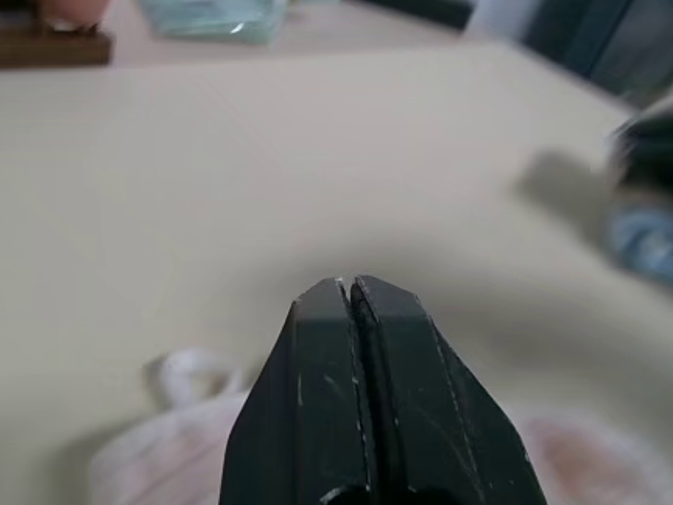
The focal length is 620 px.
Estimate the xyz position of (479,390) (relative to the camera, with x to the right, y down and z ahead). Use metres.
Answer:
(0.016, 0.016, 0.072)

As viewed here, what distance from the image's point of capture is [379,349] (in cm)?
7.2

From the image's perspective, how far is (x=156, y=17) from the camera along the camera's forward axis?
50.2cm

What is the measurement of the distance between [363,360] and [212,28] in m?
0.490

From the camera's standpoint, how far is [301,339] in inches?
2.93

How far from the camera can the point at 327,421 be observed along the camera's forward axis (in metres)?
0.063

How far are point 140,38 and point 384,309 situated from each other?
1.534 ft

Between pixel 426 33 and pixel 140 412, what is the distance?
632 mm

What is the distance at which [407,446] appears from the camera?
0.061 m

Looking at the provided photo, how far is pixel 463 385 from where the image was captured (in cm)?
7.2

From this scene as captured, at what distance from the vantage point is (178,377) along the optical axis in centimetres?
23.2

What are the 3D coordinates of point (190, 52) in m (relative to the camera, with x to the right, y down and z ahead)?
(-0.117, -0.161, 0.484)

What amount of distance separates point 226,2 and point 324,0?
8.27 inches

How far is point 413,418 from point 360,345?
1.5 cm

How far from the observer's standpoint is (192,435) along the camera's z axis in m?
0.212

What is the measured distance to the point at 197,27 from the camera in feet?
1.644

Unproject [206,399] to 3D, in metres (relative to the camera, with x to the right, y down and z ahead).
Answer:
(-0.049, 0.055, 0.229)
